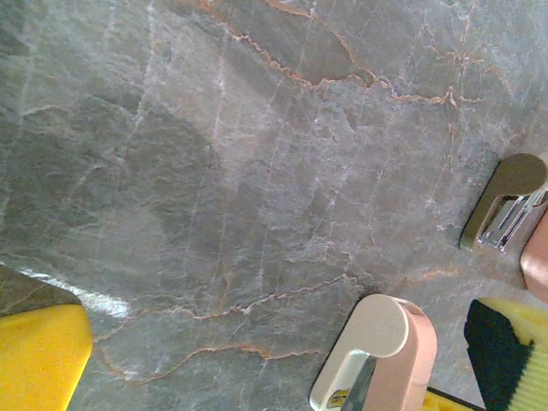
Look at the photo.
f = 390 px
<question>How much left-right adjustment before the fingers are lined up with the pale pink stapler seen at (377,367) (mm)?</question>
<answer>44 mm right, approximately.</answer>
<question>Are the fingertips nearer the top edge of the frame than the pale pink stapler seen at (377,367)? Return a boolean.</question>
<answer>True.</answer>
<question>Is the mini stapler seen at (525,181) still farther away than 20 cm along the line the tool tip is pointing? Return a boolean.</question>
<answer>false</answer>
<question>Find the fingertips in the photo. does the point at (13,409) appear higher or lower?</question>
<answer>In the photo, the point at (13,409) appears lower than the fingertips.</answer>
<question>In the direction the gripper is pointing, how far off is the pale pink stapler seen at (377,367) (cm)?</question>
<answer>Approximately 4.4 cm.</answer>
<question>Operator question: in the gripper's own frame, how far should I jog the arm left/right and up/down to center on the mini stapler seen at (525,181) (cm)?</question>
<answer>You'd move 14.1 cm right and 2.3 cm down.</answer>
